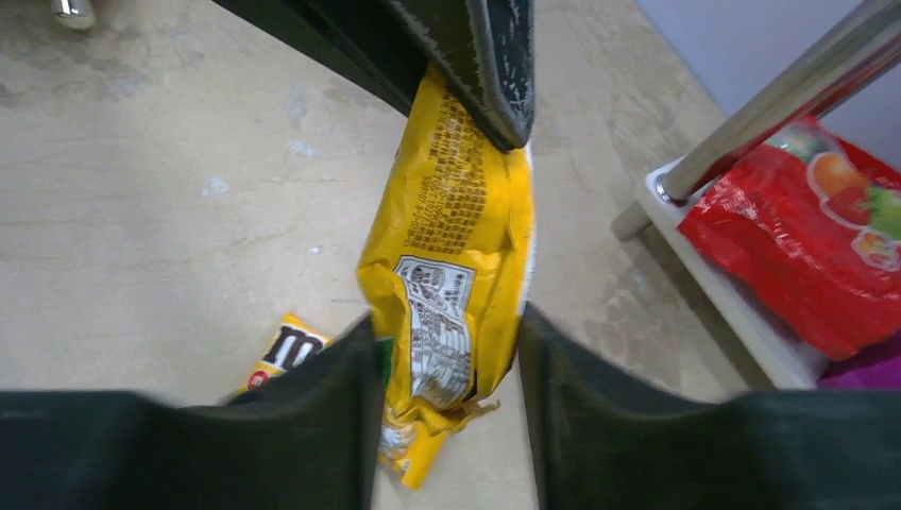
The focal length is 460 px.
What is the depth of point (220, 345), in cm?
28.5
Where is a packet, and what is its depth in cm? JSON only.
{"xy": [299, 342], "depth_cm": 27.8}
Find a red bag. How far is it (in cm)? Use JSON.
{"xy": [796, 220], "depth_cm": 28.1}
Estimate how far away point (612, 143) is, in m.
0.45
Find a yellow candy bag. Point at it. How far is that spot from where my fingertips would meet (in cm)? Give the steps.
Where the fingertips would meet: at (454, 309), depth ≈ 15.0 cm
Yellow candy bag: at (448, 254), depth ≈ 12.4 cm
Forward = object depth − fingertip depth = 12.4 − 15.0 = -2.6 cm
Right of the fingertips ≈ -0.1 cm
Down from the fingertips ≈ -1.7 cm
Straight-line distance = √(forward² + right² + down²) = √((-2.6)² + (-0.1)² + (-1.7)²) = 3.1 cm
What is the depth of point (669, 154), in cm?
46.8
